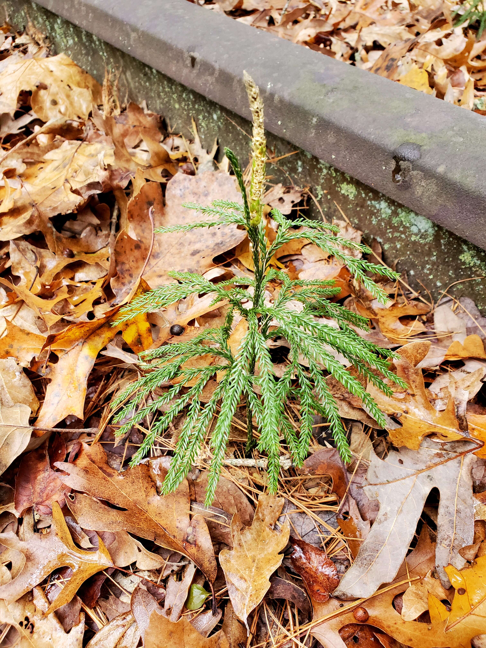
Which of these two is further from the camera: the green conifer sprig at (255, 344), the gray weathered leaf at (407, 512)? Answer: The gray weathered leaf.
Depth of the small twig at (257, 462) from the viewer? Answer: 29.5 centimetres.
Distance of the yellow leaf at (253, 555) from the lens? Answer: 25.7 centimetres.
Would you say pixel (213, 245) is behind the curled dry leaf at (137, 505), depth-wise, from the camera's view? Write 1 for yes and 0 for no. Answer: 1
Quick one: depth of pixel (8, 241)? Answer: 39.5 centimetres.
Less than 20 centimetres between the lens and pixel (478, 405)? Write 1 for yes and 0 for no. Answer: 0
